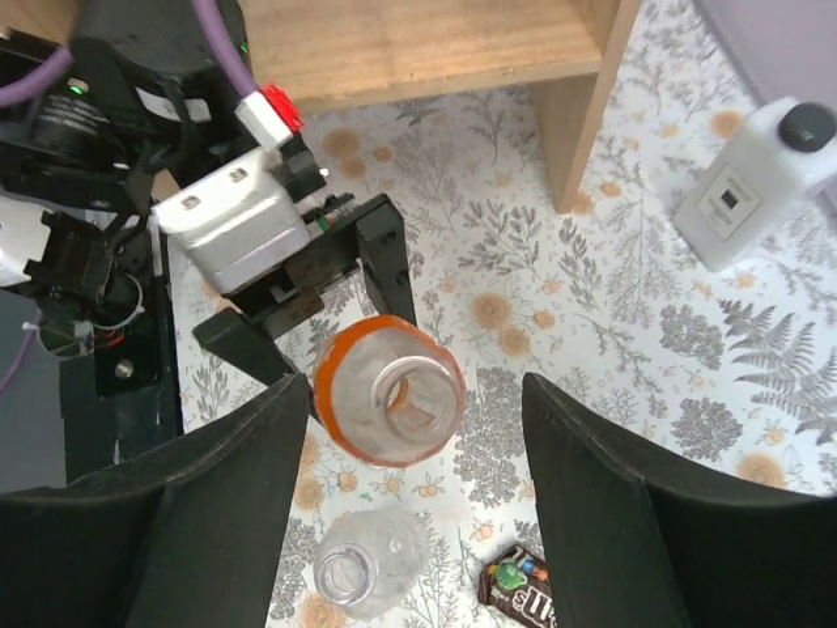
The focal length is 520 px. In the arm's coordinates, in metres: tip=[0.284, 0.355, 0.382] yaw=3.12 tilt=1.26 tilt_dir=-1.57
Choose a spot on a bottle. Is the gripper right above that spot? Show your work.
Bottle: pixel (777, 162)
Where the gripper would land: (425, 418)
Gap right in the image ≈ 0.259 m
Gap up in the image ≈ 0.221 m
Image right, in the arm's axes = (cos(yaw), sin(yaw)) = (cos(3.12), sin(3.12)) = (-1.000, 0.022)
Image up, in the arm's axes = (-sin(yaw), cos(yaw)) = (-0.022, -1.000)
Move = gap right × image right + gap up × image up = 0.259 × (-1.000, 0.022) + 0.221 × (-0.022, -1.000) = (-0.264, -0.215) m
New position = tip + move = (0.284, 0.355) + (-0.264, -0.215) = (0.020, 0.140) m
Distance to move = √((-0.264)² + (-0.215)²) = 0.340 m
Lined up (within 0.02 m)? 0.340 ≥ 0.02, so no
